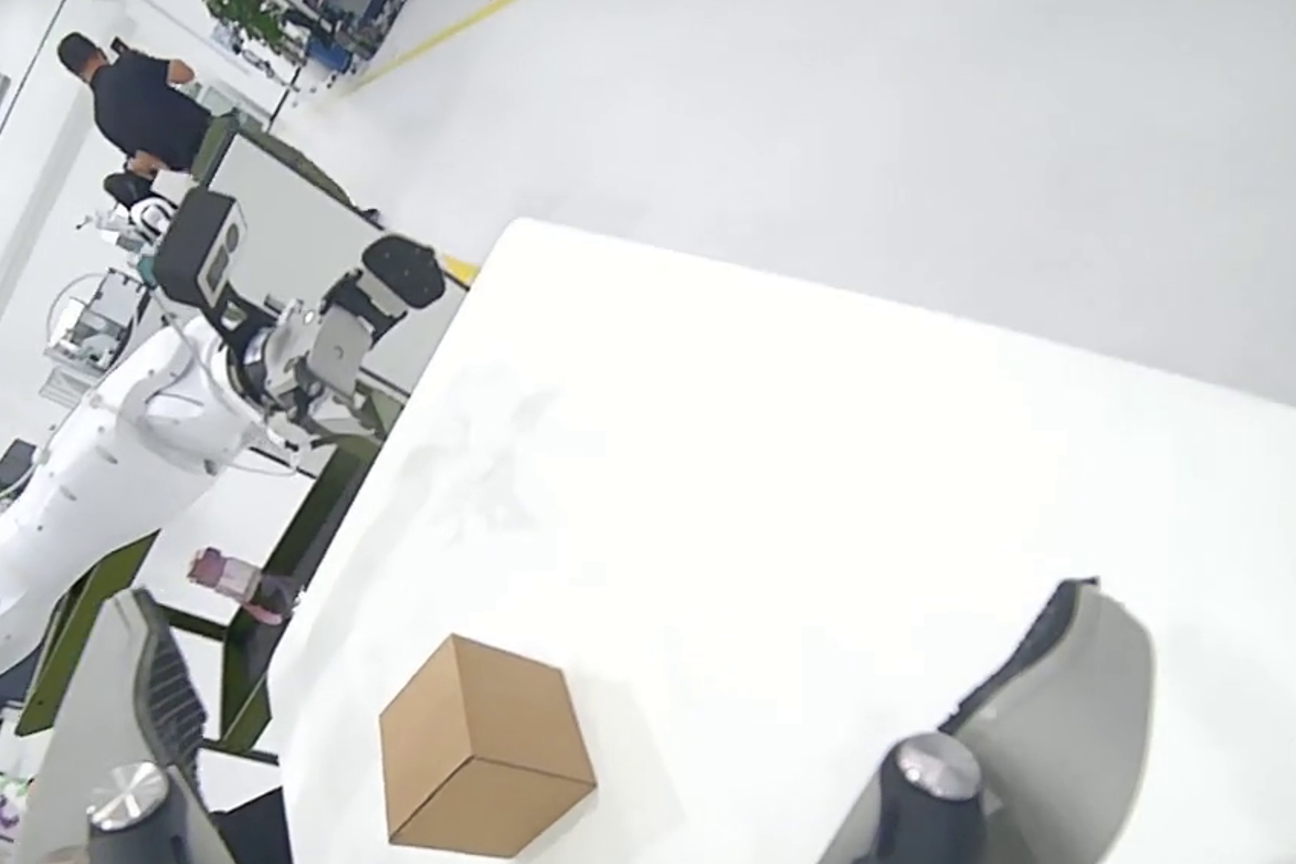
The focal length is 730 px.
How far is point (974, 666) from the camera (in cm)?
25.7
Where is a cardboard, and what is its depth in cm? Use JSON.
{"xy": [483, 736], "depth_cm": 36.6}
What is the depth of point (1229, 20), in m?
0.846
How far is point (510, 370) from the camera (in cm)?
63.2
